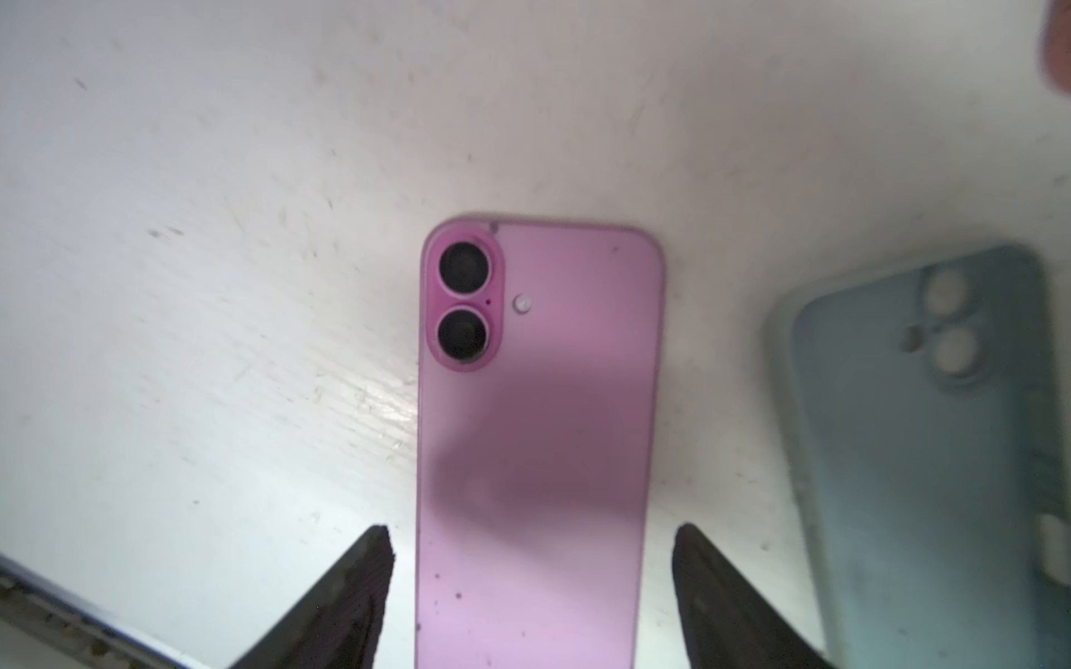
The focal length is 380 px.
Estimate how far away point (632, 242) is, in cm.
11.1
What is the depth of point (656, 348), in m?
0.116
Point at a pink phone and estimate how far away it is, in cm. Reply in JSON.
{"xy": [541, 298], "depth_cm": 10.9}
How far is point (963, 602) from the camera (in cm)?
12.8
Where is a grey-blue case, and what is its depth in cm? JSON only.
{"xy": [927, 456], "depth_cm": 12.2}
